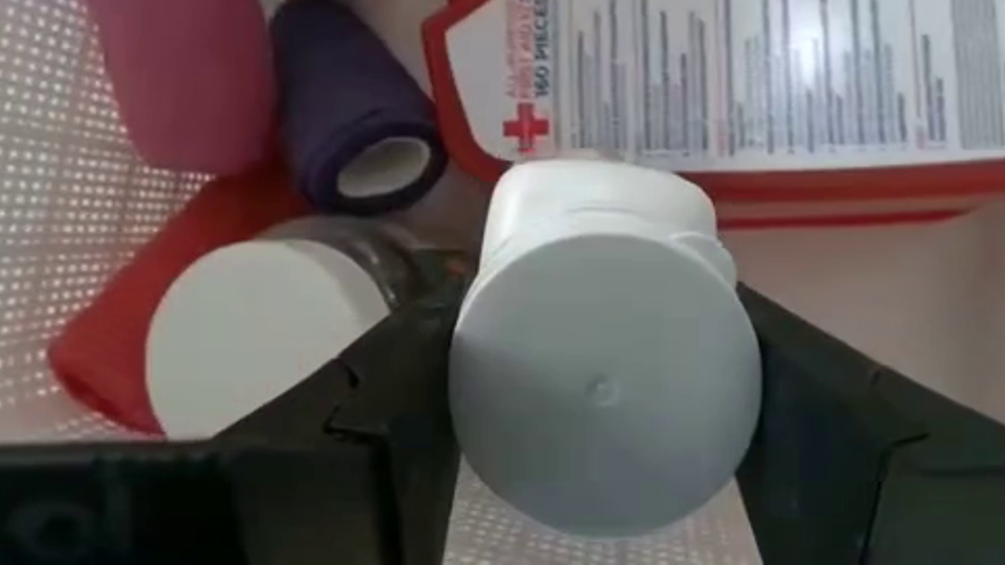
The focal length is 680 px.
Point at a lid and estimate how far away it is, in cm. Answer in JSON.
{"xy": [603, 367], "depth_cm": 8.2}
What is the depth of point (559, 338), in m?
0.082
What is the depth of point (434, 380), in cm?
7.7
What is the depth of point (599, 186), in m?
0.101
